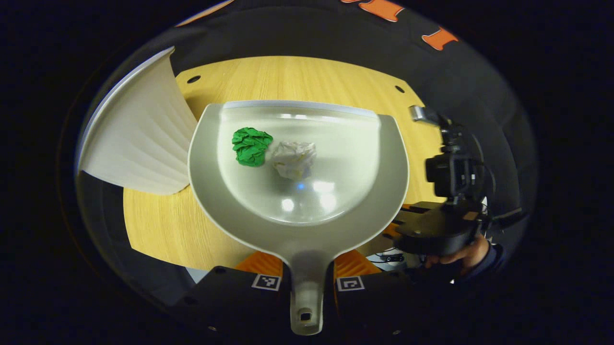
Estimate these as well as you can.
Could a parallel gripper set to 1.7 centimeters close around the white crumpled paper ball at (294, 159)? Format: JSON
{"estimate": false}
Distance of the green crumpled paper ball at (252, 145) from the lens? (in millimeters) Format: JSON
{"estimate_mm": 139}
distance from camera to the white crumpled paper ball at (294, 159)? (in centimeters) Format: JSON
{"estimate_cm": 14.6}
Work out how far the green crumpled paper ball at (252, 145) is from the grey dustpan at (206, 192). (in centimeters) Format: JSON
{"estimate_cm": 6.5}
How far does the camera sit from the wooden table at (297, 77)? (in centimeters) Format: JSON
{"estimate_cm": 37.3}
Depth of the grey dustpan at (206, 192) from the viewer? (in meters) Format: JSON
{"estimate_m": 0.108}
